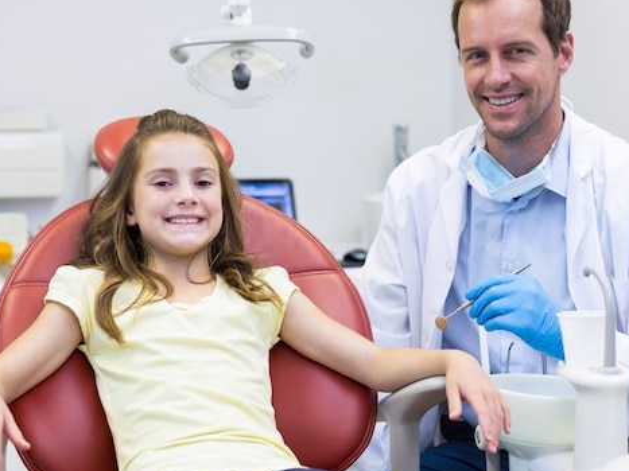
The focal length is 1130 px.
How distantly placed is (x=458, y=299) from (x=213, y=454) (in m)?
0.64

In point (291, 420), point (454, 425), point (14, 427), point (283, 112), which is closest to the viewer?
point (14, 427)

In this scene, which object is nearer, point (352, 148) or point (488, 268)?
point (488, 268)

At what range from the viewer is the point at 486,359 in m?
1.89

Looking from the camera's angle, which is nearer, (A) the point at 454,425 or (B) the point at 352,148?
(A) the point at 454,425

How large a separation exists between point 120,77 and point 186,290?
1.38 m

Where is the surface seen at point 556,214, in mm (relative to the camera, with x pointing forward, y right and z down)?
(1935, 413, -36)

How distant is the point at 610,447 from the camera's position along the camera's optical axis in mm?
1337

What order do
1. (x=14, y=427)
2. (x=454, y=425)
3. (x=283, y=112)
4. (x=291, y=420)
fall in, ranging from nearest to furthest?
(x=14, y=427)
(x=291, y=420)
(x=454, y=425)
(x=283, y=112)

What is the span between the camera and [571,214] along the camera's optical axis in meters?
1.86

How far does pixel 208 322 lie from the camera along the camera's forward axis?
1.66 metres

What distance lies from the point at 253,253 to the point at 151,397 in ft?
1.08

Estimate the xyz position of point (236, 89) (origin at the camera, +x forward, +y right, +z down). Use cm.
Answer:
(200, -14, -26)

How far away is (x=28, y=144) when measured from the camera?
9.23ft

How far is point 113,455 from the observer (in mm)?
1594

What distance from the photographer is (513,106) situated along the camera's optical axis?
1.90 meters

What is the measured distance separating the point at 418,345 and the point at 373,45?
137cm

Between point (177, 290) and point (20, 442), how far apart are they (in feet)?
1.44

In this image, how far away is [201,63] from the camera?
199 cm

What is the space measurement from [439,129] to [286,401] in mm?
1720

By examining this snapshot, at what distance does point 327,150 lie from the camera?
3.17m

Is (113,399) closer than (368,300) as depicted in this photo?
Yes

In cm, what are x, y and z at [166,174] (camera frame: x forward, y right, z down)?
(172, -22, -9)
